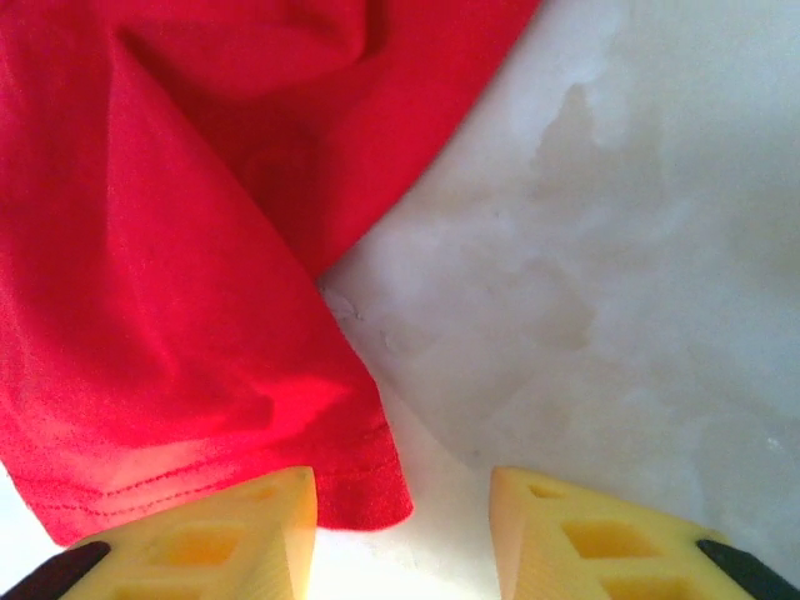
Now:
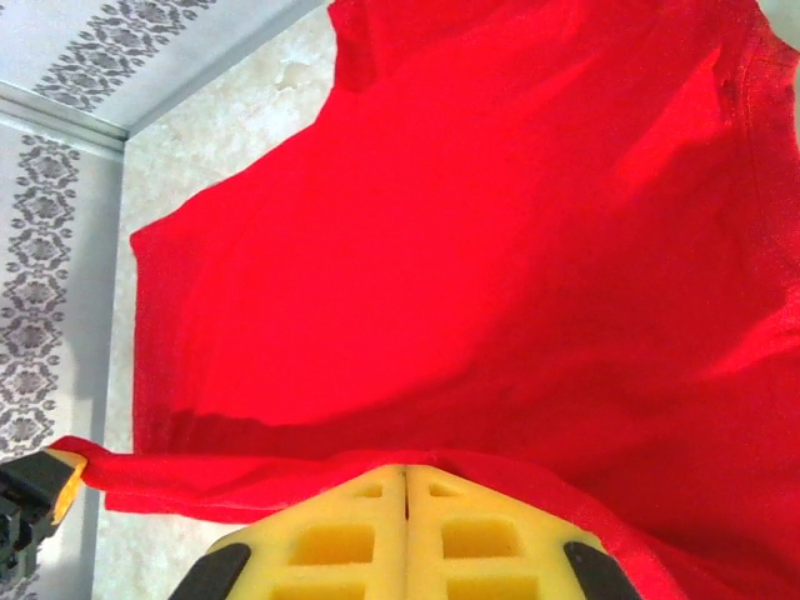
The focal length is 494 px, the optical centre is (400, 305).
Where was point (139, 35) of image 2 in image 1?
out of view
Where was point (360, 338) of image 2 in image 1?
out of view
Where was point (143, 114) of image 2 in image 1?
out of view
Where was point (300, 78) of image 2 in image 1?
out of view
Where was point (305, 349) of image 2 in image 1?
out of view
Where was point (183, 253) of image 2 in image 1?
out of view
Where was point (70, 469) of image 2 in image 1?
out of view
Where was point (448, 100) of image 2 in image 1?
out of view
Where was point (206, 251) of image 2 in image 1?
out of view
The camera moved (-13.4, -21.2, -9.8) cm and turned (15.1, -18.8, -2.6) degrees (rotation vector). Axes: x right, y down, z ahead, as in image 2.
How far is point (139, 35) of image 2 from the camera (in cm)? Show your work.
In image 1: out of view, so can't triangulate
Depth by eye ≈ 54.6 cm
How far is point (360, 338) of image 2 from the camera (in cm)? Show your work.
In image 1: out of view, so can't triangulate
Depth by eye ≈ 36.6 cm
